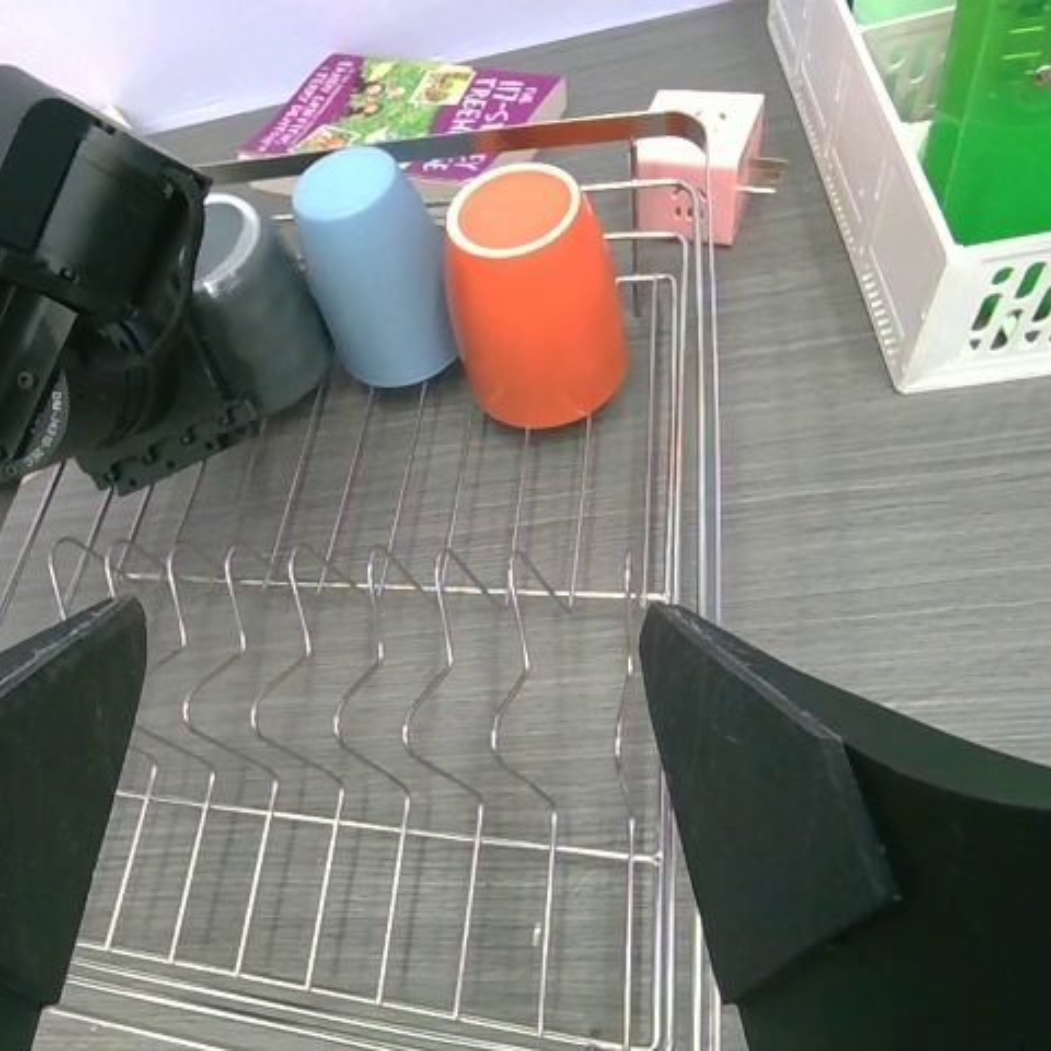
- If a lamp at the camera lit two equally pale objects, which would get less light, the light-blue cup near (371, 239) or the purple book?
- The purple book.
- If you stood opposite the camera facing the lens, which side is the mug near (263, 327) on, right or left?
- Right.
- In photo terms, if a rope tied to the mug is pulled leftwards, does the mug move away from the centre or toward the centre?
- Away from the centre.
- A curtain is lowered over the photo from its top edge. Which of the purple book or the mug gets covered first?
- The purple book.
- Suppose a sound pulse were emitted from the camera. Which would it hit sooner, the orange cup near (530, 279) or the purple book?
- The orange cup.
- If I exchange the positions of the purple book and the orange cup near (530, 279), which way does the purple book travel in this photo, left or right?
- Right.
